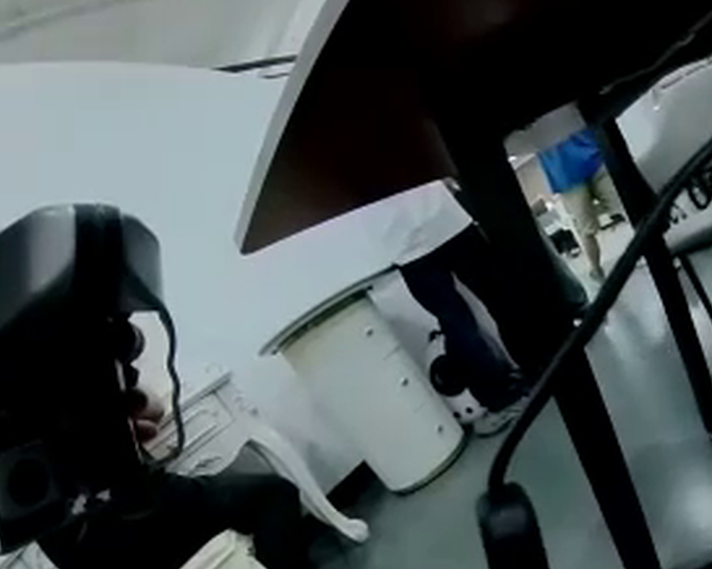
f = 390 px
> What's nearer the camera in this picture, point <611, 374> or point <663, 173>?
It looks like point <663, 173> is nearer.
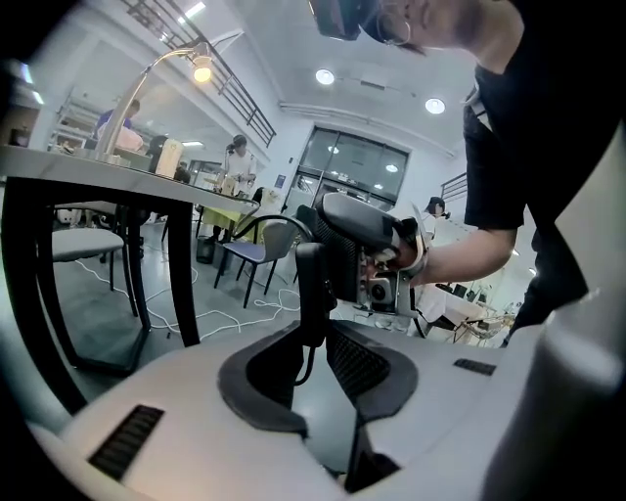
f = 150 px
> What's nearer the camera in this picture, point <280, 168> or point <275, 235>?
It looks like point <275, 235> is nearer.
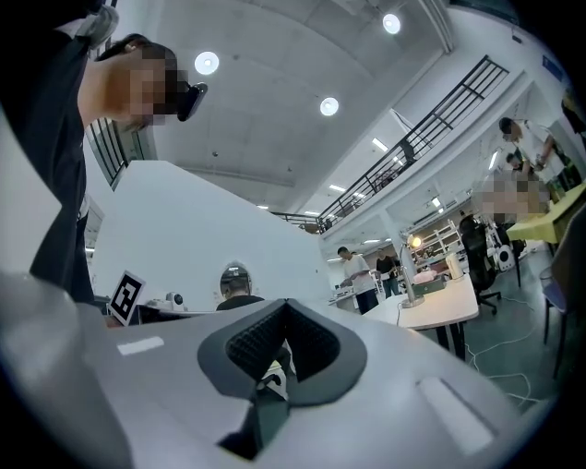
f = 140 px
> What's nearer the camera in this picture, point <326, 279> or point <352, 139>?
It looks like point <326, 279> is nearer.
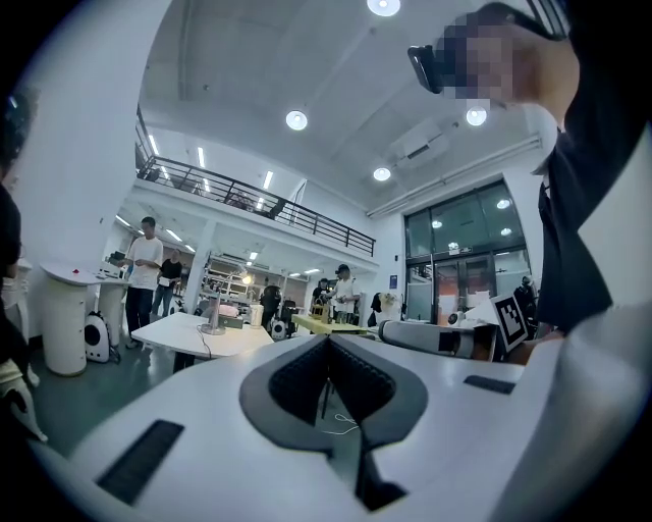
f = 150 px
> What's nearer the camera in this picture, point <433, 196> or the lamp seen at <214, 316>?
It looks like the lamp seen at <214, 316> is nearer.
